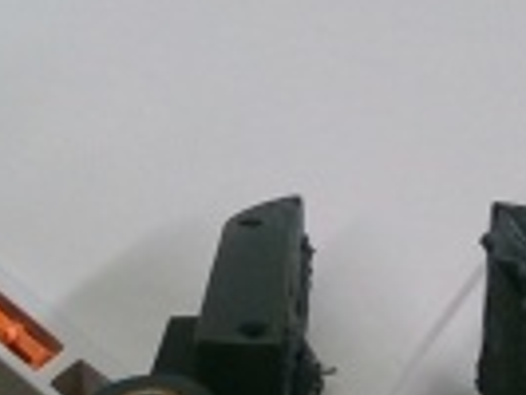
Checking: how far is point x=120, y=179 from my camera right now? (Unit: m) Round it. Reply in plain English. Looking through the camera, point x=120, y=179 is about 0.12 m away.
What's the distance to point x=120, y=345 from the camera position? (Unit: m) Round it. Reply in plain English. The estimated depth of point x=120, y=345 from the camera is 0.09 m.
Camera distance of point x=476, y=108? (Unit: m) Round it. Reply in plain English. Measured from the camera, point x=476, y=108 is 0.16 m away.
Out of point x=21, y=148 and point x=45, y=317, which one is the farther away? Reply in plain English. Of point x=21, y=148 and point x=45, y=317, the one farther from the camera is point x=21, y=148.
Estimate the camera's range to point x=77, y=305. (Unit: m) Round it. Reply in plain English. The distance between the lens and point x=77, y=305 is 0.11 m.
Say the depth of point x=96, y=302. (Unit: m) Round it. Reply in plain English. From the lens, point x=96, y=302 is about 0.11 m away.
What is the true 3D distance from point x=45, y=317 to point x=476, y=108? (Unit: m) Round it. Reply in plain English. Measured in 3D, the distance from point x=45, y=317 to point x=476, y=108 is 0.09 m.
